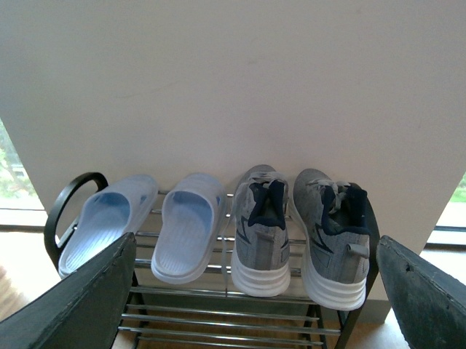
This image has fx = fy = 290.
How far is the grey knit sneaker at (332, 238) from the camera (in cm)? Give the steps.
Actual size ≈ 8.1 cm
Opposite edges: (307, 241), (368, 236)
Size in pixels = √((368 − 307)² + (241 − 236)²) = 61 px
Depth = focal length × actual size / size in pixels = 290 × 8.1 / 61 = 38.5 cm
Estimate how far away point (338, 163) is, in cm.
55.6
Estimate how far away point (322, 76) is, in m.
0.479
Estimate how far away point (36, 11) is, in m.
0.457
